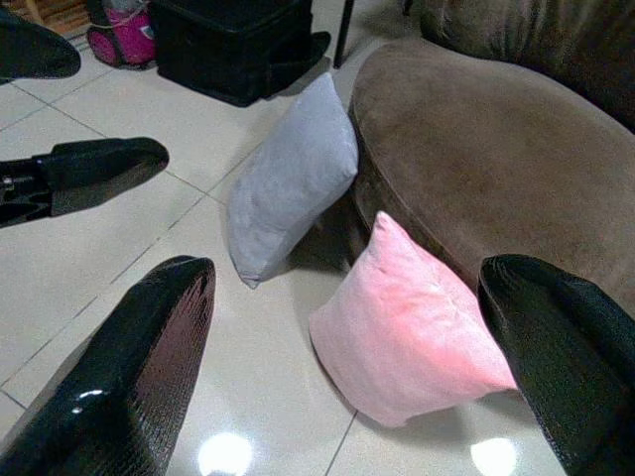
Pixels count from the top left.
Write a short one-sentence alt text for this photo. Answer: A robot gripper reaches toward a pink pillow and a grey pillow on a tiled floor beside a brown cushioned seat.
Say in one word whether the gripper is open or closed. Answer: Open
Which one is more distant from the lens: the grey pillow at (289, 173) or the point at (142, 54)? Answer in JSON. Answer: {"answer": "point at (142, 54)"}
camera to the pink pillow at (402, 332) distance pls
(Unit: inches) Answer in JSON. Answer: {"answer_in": 20.1}
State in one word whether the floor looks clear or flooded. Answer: Clear
